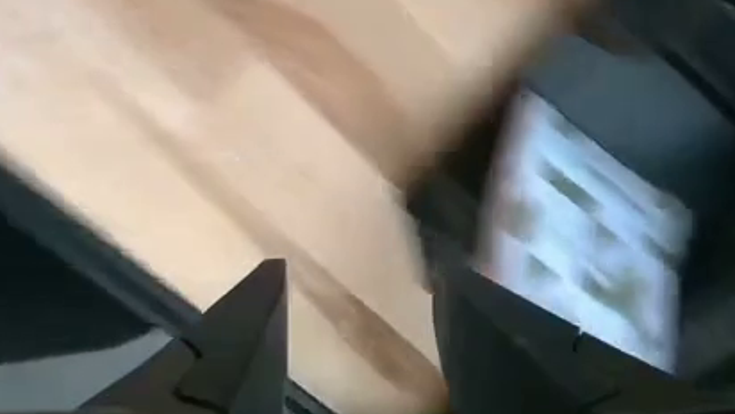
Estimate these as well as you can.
distance camera to the spot at <254, 49> (inches):
7.4
camera-to-spot at <132, 252> distance (inches):
8.8
measured depth of the spot at <677, 143> (inches):
8.2
camera-to-spot at <562, 207> distance (inches):
7.0
camera proximity the spot at <484, 45> vs the spot at <273, 232>:
spot at <484, 45>
the spot at <562, 207>–the spot at <273, 232> distance (inches):
4.1
